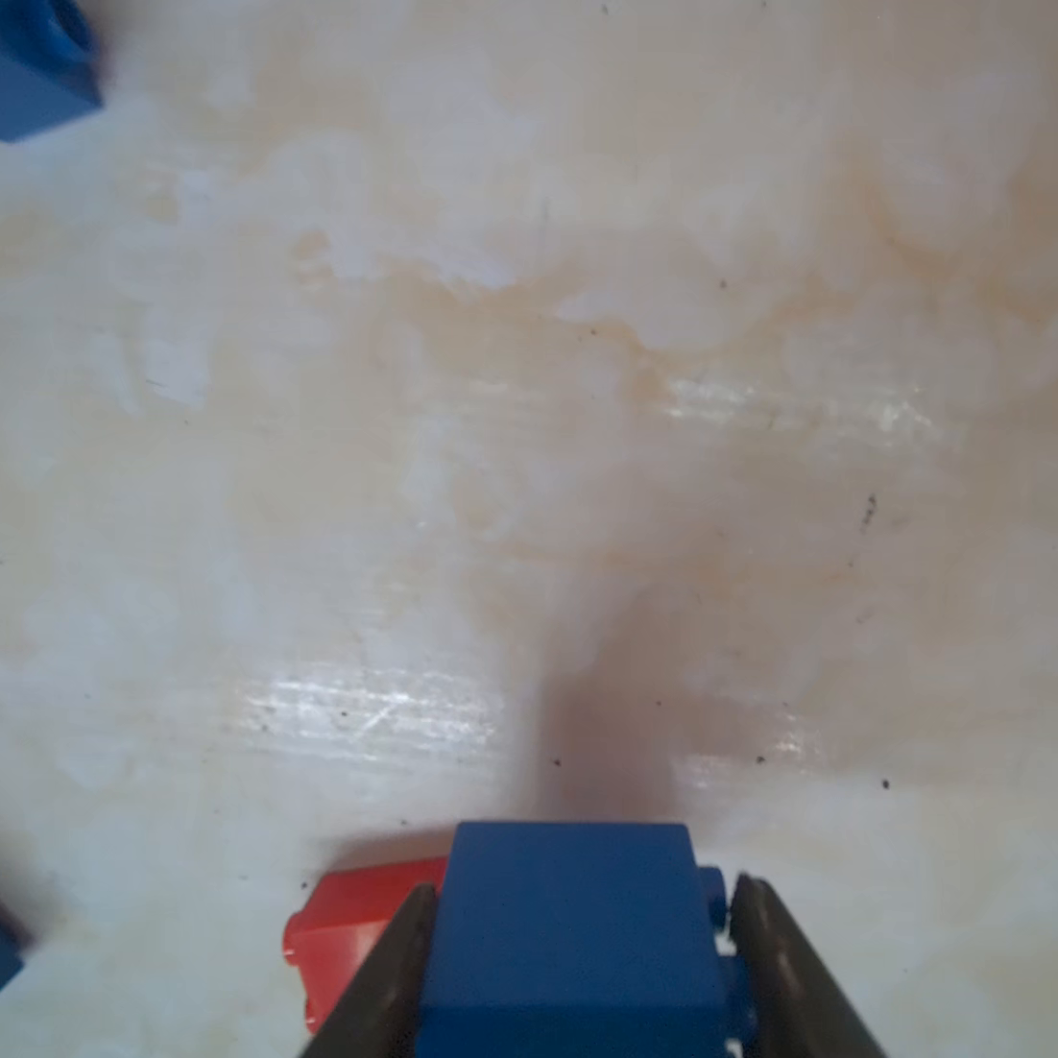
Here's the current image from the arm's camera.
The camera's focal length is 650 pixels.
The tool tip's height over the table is four centimetres.
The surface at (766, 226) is zero centimetres above the table.
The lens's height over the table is twelve centimetres.
